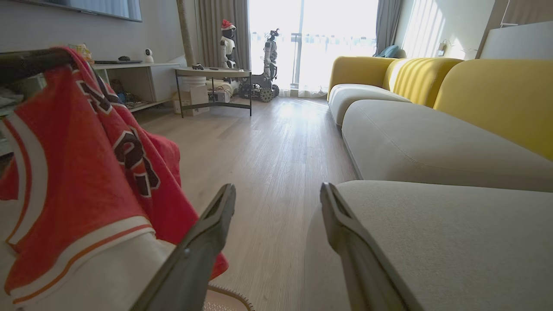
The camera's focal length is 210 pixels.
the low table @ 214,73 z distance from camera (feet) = 6.8
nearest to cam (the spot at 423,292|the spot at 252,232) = spot at 423,292
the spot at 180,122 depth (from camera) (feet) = 7.0
